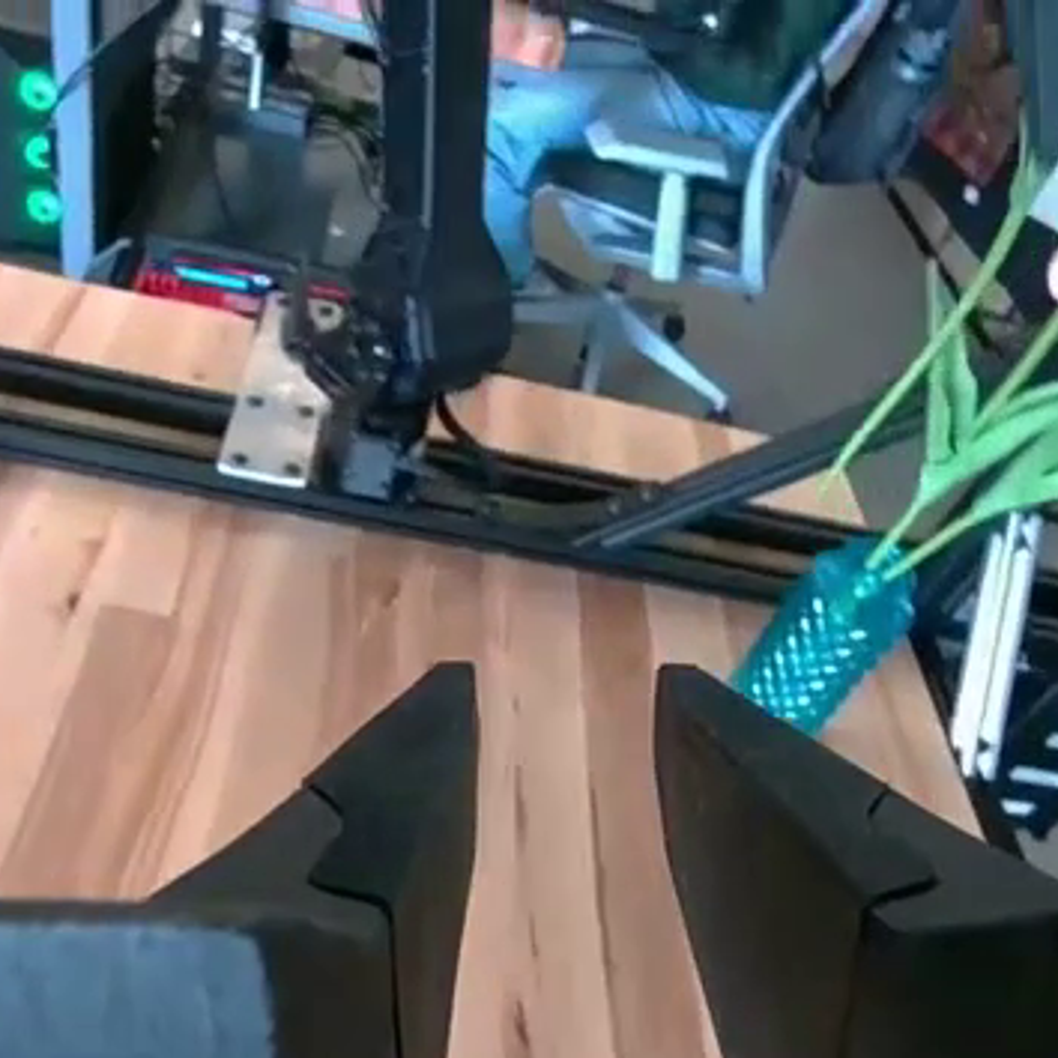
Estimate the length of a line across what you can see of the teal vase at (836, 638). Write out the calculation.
Physical size ≈ 5.4 cm
Edges: (786, 594), (871, 669)
Size in pixels = sqrt((871 - 786)^2 + (669 - 594)^2) = 113 px
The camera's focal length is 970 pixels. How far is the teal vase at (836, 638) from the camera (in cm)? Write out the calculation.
Depth = focal length * physical size / size in pixels = 970 * 5.4 / 113 = 46.4 cm
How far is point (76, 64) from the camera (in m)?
1.399
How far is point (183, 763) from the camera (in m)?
0.439
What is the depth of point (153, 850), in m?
0.408
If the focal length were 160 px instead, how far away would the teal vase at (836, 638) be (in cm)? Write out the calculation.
Depth = focal length * physical size / size in pixels = 160 * 5.4 / 113 = 7.6 cm
